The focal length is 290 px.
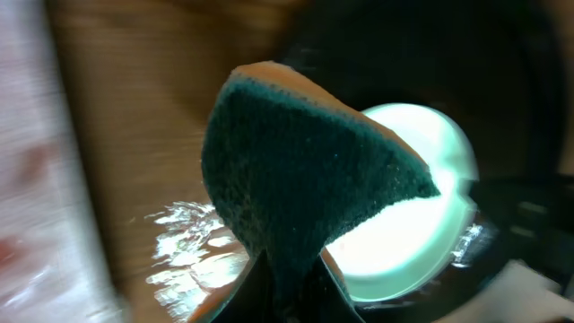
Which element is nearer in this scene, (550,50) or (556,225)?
(556,225)

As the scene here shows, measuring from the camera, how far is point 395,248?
0.980ft

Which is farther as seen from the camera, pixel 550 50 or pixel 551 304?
pixel 551 304

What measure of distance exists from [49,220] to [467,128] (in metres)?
0.364

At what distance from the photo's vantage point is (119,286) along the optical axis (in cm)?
22.3

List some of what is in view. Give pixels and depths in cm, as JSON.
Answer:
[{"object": "sponge", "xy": [305, 170], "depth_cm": 9.8}]

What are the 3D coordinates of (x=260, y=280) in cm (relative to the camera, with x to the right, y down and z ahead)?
(-0.7, 2.9, 7.1)

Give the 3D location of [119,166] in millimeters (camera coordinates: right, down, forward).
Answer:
(-120, 3, 206)

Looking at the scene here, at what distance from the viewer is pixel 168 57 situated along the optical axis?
0.661 ft

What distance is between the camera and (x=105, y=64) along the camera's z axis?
0.625 ft

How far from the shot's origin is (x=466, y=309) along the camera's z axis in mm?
359

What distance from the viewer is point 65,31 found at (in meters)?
0.180

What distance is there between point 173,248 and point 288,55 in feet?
0.578

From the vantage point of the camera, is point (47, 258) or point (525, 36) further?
point (525, 36)

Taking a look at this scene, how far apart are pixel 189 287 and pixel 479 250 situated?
1.049 feet

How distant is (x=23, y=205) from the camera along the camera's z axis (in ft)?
0.609

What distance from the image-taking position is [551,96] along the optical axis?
0.320 m

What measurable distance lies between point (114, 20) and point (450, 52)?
0.902 ft
